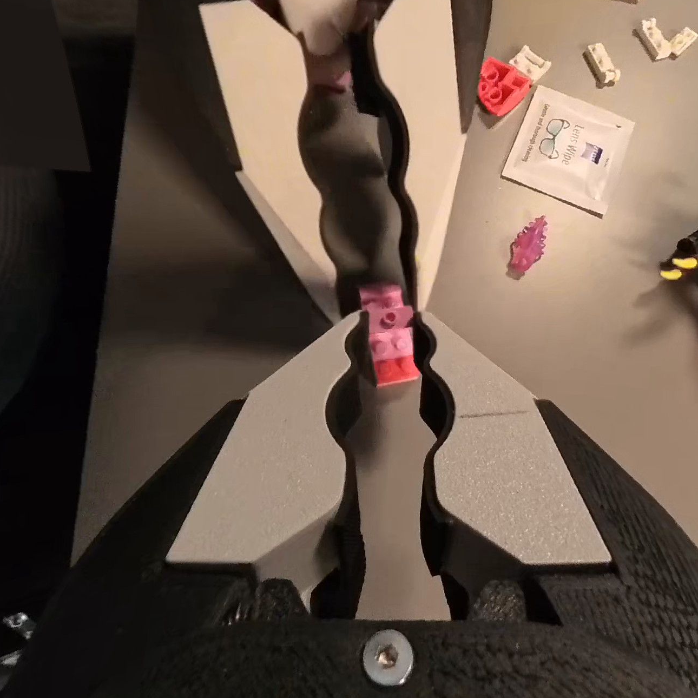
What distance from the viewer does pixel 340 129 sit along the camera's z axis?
0.20m

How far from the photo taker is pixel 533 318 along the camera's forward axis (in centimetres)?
17.4

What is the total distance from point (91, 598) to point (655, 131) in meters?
0.27

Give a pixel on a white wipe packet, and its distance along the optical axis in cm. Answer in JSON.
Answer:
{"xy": [567, 146], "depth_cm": 19.5}

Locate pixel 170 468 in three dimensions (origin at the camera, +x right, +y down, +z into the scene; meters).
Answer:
(-0.032, 0.022, 0.083)

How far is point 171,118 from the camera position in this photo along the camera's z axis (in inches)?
8.08

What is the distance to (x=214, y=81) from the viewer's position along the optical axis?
127mm

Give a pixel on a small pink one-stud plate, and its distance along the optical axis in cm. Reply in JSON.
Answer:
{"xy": [391, 318], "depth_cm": 15.2}

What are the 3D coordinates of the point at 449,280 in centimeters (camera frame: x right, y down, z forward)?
(4.3, -2.9, 18.0)

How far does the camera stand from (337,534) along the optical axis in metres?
0.07

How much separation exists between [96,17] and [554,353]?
31.2 centimetres

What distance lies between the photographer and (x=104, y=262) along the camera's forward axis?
0.953 ft

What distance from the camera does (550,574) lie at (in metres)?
0.06

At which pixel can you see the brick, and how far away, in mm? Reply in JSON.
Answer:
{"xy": [393, 351], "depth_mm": 154}

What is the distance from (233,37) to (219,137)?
0.99 inches

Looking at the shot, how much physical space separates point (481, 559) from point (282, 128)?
126 mm

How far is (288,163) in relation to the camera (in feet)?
0.45
